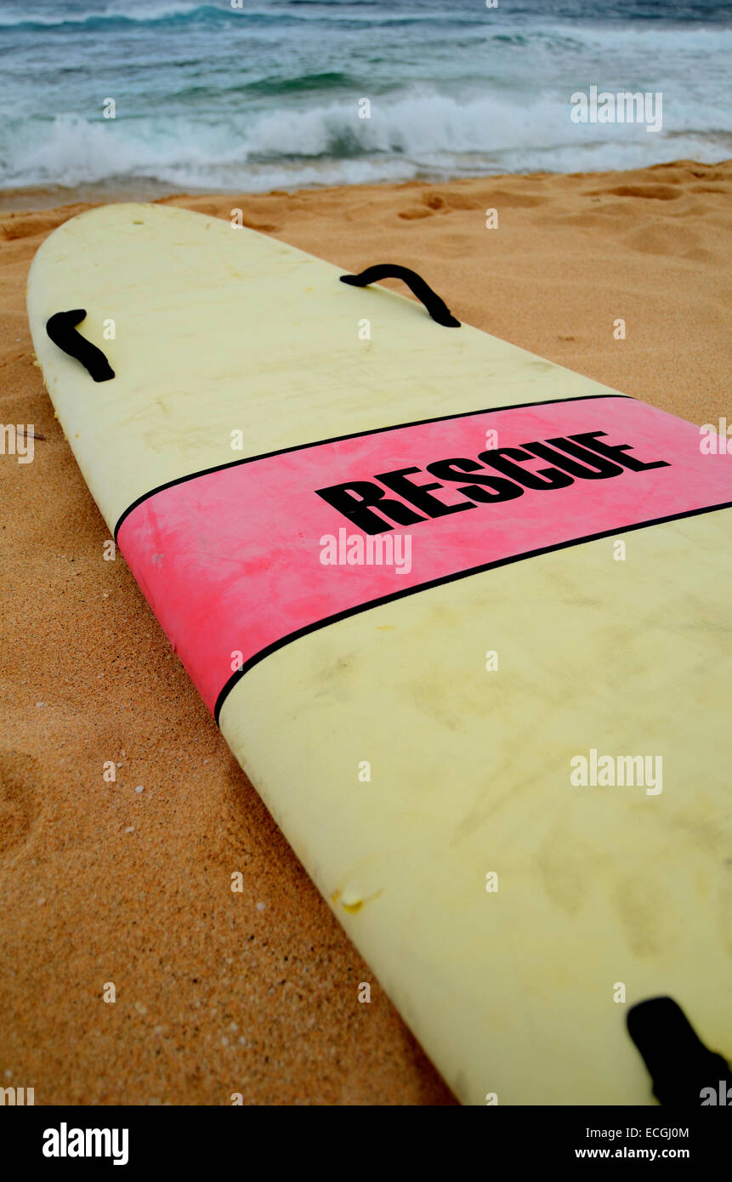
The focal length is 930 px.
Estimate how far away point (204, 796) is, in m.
0.80
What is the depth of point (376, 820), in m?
0.62
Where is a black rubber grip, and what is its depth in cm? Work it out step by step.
Position in the image: (411, 285)
Edges: (341, 275), (459, 321)
Size in pixels = √((459 - 341)² + (321 - 275)²) = 127 px
Physical size ≈ 17.0 cm
Depth = focal length × physical size / size in pixels = 930 × 17.0 / 127 = 124.5 cm
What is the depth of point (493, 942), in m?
0.56
